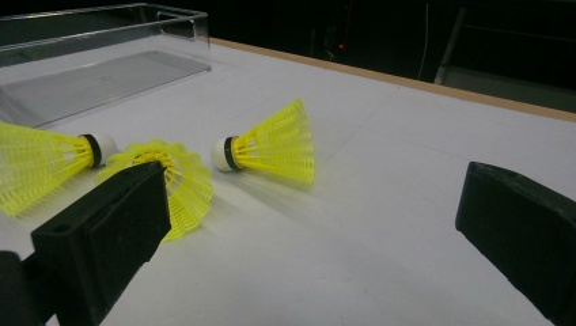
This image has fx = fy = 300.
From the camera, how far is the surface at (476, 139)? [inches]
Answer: 11.7 in
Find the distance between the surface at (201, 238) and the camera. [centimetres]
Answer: 18.5 cm
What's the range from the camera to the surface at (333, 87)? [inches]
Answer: 15.7 in
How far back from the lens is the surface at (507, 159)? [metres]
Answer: 0.270 m
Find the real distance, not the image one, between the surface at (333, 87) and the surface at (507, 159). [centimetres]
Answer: 21.4 cm
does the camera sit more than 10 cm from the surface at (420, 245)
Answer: yes
